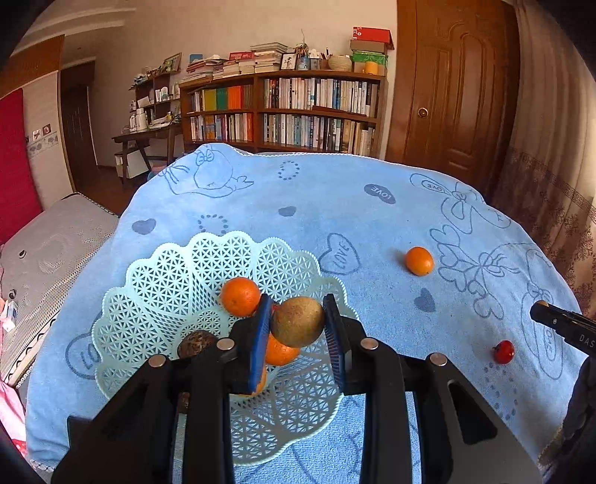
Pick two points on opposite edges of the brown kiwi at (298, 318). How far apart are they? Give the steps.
True size ≈ 2.7 cm
Endpoints: (291, 347), (304, 296)
Size in the image = sqrt((304 - 291)^2 + (347 - 296)^2) = 53 px
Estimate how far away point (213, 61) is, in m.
1.242
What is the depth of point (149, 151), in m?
2.447
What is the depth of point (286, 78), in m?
1.212
